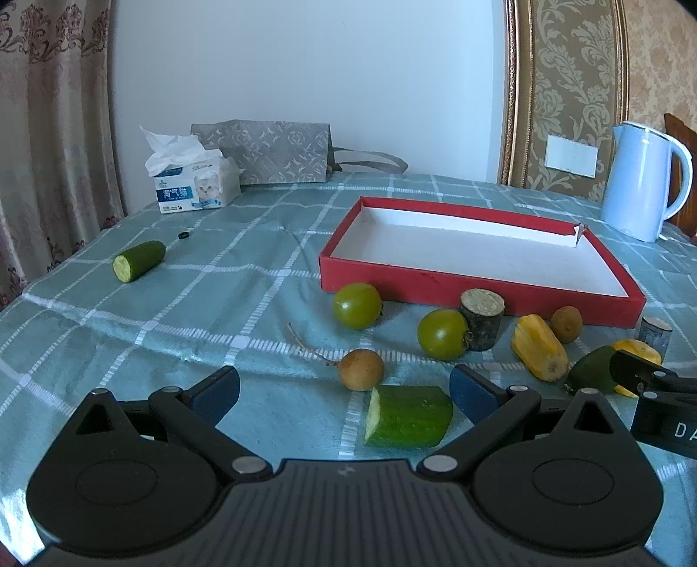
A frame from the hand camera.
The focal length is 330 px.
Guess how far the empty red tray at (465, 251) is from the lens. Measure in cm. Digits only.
35.6
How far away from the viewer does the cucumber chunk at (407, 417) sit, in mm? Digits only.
141
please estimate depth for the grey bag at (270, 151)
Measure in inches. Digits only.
22.7
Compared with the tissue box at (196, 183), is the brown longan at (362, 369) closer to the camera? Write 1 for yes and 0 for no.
1
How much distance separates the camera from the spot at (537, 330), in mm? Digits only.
197
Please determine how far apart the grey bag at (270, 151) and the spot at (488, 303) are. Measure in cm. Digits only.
51.8
